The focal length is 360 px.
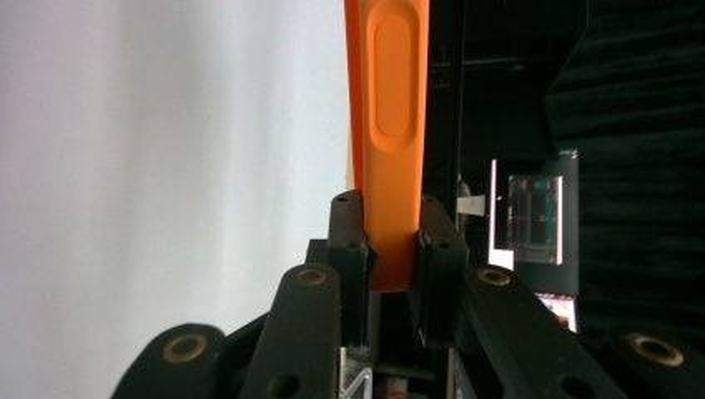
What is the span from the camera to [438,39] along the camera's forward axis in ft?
5.24

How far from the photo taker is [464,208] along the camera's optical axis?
4.246 feet

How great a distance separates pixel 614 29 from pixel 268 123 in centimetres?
241.9

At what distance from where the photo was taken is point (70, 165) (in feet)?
0.43

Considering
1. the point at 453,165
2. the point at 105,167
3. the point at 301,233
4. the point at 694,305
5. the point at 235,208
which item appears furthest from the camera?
the point at 694,305

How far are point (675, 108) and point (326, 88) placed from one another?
2314 millimetres

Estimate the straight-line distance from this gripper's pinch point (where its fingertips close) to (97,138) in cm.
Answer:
11.8

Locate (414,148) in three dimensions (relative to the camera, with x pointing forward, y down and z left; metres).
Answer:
(0.078, -0.011, -0.014)

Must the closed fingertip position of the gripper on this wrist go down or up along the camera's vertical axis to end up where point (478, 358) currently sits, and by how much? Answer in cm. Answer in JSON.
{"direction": "down", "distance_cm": 2.5}

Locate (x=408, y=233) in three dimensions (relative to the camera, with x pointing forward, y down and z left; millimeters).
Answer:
(85, 8, -13)

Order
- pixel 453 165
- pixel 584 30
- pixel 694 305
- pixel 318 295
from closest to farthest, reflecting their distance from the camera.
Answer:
pixel 318 295
pixel 453 165
pixel 584 30
pixel 694 305

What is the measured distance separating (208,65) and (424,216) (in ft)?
0.55

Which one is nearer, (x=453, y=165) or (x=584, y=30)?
(x=453, y=165)

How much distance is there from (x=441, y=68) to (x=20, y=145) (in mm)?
1914

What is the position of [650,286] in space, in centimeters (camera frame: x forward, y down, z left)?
(187.1, 46.1, -156.3)

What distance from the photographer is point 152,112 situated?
16.6 cm

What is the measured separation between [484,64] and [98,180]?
6.359 feet

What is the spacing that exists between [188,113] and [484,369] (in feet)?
0.59

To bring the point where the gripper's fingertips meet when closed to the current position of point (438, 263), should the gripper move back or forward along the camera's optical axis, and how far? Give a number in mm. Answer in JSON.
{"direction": "back", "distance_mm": 35}

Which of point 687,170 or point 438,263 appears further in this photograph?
point 687,170

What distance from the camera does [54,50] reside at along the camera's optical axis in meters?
0.13

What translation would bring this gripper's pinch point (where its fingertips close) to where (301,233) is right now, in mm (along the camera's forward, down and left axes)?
(206, 24, 53)

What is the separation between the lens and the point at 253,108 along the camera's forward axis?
0.800ft

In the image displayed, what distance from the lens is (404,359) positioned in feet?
5.49

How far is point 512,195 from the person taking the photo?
5.096 ft

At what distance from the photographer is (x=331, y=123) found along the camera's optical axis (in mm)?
380

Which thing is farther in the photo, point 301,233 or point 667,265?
point 667,265
